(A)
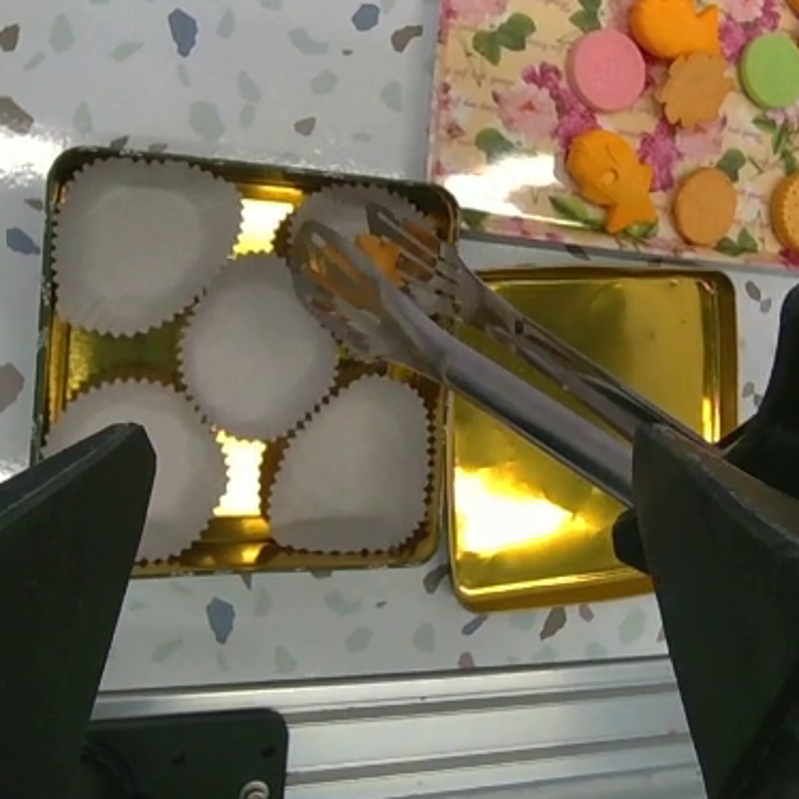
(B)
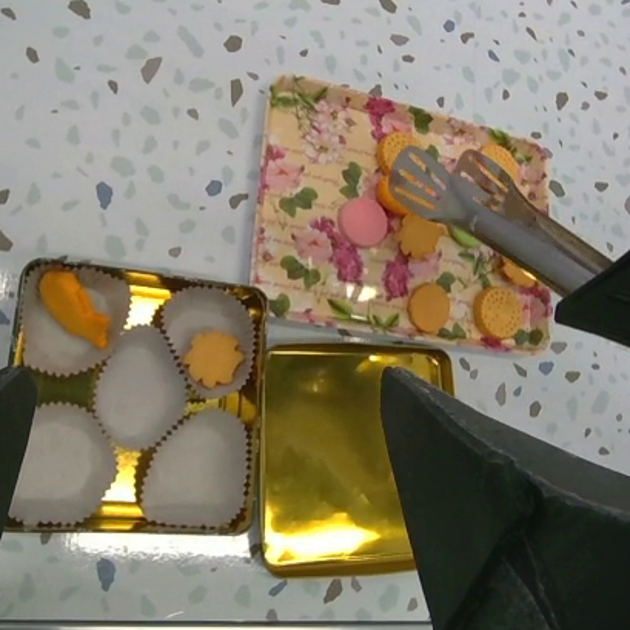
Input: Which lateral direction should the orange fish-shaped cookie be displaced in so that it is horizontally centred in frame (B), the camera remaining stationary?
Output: right
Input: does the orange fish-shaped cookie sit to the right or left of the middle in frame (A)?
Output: right
